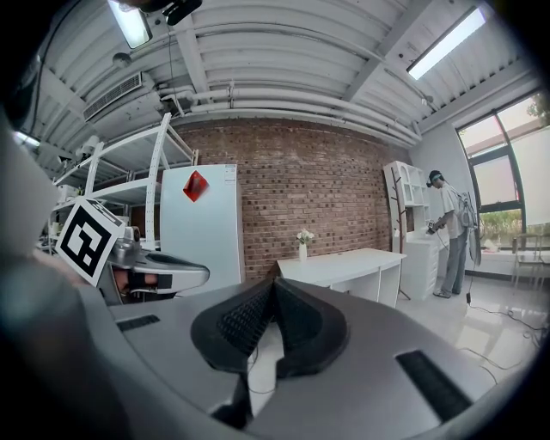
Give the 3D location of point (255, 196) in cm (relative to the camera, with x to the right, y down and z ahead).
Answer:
(-21.4, -21.2, 136.5)

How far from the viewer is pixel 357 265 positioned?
0.953 m

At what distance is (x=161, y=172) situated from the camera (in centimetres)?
115.5

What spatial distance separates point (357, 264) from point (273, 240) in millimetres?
829

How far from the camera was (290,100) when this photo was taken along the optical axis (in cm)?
123.9

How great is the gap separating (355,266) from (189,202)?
130.1 cm

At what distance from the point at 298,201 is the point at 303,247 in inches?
20.03

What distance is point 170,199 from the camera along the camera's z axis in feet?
2.240

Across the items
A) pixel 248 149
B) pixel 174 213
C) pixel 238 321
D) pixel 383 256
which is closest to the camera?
pixel 238 321

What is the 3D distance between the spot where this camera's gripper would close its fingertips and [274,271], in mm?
1336

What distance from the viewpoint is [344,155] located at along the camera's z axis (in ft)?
5.116

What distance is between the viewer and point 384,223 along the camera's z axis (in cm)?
158.2

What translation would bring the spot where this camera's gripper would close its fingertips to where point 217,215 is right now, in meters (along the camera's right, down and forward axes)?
(-0.333, -0.060, 0.623)

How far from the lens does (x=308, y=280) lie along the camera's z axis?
2.620 ft

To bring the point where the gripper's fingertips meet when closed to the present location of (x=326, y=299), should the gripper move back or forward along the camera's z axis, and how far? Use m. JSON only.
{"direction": "back", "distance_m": 0.042}

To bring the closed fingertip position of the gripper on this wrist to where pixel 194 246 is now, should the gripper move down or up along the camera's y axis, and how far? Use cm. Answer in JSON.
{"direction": "down", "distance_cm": 12.4}

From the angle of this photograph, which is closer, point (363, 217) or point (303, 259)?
point (303, 259)

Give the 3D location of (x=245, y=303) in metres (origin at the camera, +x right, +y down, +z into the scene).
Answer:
(-0.017, 0.049, 0.065)

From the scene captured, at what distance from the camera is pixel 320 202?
1.456m

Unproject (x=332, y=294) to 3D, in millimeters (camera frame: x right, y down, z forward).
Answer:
(34, 48, 69)

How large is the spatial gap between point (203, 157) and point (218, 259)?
121.4cm

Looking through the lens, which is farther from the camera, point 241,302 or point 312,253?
point 312,253

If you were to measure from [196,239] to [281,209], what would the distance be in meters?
0.896

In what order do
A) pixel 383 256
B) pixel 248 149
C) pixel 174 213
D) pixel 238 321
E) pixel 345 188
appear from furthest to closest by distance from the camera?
1. pixel 345 188
2. pixel 248 149
3. pixel 383 256
4. pixel 174 213
5. pixel 238 321

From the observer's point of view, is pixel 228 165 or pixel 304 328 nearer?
pixel 304 328

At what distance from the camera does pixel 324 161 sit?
1508mm

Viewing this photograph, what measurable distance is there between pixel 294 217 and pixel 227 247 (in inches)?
33.35
